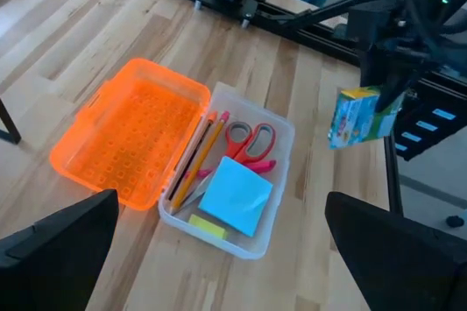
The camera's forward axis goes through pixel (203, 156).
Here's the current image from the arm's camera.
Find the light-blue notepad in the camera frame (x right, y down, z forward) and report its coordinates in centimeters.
(5.3, 4.7, 36.4)
